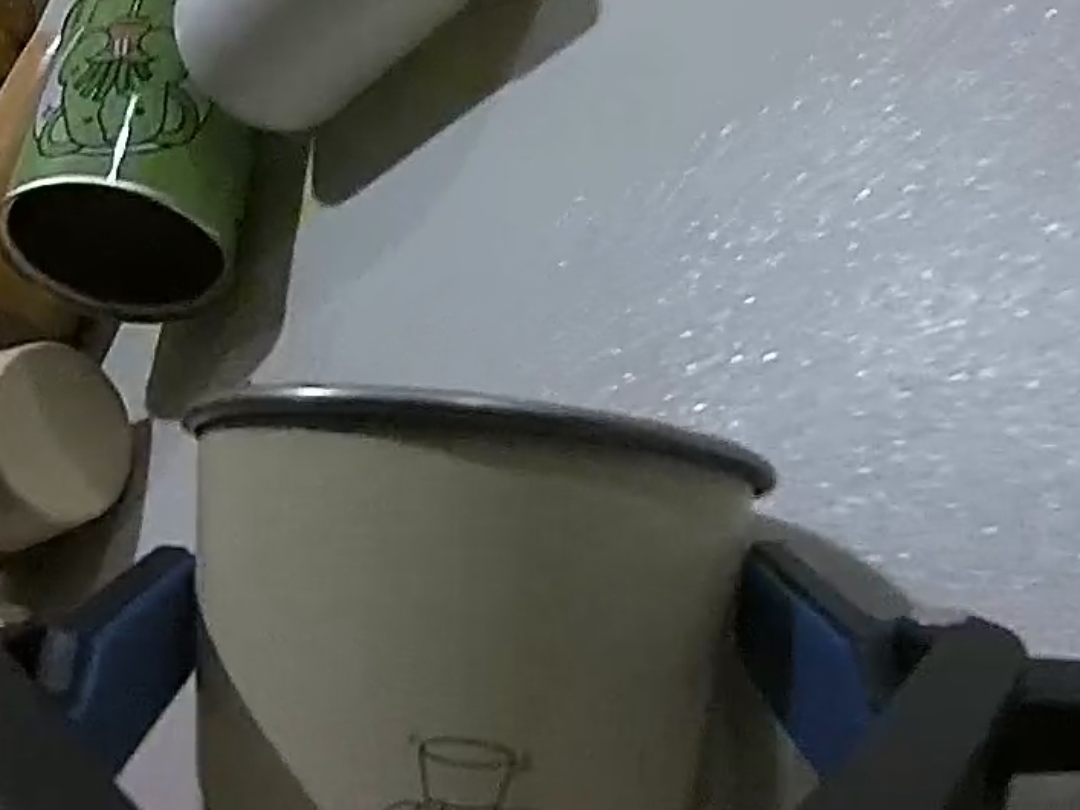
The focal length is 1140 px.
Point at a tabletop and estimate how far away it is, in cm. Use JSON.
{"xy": [1063, 138], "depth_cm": 16.2}
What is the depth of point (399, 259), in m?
0.287
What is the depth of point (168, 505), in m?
0.324
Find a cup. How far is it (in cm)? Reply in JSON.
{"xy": [468, 598], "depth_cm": 10.7}
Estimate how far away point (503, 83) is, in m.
0.286
